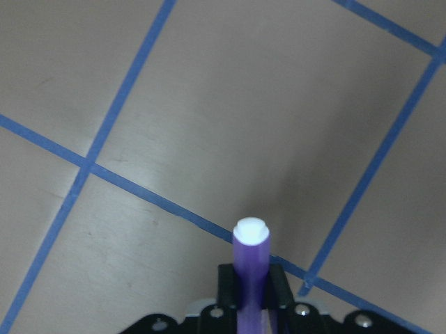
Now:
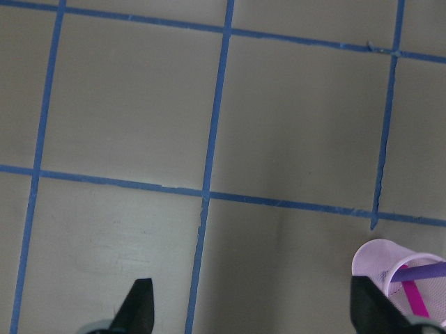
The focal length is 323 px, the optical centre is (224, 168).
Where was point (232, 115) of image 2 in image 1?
[346, 165]
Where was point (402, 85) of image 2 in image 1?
out of view
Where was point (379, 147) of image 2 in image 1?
out of view
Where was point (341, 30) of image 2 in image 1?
out of view
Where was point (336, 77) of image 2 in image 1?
out of view
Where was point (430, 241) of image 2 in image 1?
out of view
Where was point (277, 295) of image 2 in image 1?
out of view
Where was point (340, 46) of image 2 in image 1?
out of view
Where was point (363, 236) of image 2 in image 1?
out of view
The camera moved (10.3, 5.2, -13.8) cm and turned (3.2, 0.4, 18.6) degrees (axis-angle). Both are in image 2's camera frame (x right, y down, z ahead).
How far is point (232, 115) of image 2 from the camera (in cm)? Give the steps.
Match in image 1: (346, 165)
Lens distortion: small
Without the rotation = (346, 165) rotated by (-3.2, -0.4, -18.6) degrees = (339, 144)
Shift in x = 339 - 232 = 107 px
Pixels from centre = 339 - 224 = 115 px
Depth = (focal length * move right - pixels from centre * move ahead) / shift = (323 * 10.3 - 115 * (-13.8)) / 107 = (3326.9 - (-1587)) / 107 = 4913.9 / 107 = 45.9 cm
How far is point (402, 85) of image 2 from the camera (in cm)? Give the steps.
Match in image 1: out of view, so can't triangulate
Depth by eye: about 46.3 cm
